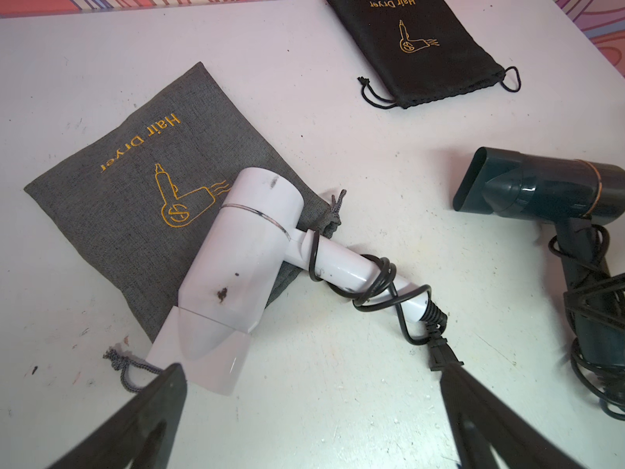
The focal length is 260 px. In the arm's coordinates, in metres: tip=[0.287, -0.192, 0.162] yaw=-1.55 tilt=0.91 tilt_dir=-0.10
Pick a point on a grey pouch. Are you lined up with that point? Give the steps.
Grey pouch: pixel (132, 197)
Where the gripper would land if lowered vertically: (285, 367)
Gap right in the picture: about -0.144 m
Gap up in the picture: about 0.130 m
Picture right, in the arm's axes = (cos(yaw), sin(yaw)) = (cos(-1.55), sin(-1.55)) = (0.021, -1.000)
Picture up, in the arm's axes = (-sin(yaw), cos(yaw)) = (1.000, 0.021)
Move = gap right * picture right + gap up * picture up = -0.144 * (0.021, -1.000) + 0.130 * (1.000, 0.021) = (0.127, 0.147) m
New position = tip + move = (0.287, -0.192) + (0.127, 0.147) = (0.414, -0.045) m
Length of the move = sqrt(0.127^2 + 0.147^2) = 0.194 m
Lined up (within 0.02 m)? 0.194 >= 0.02, so no
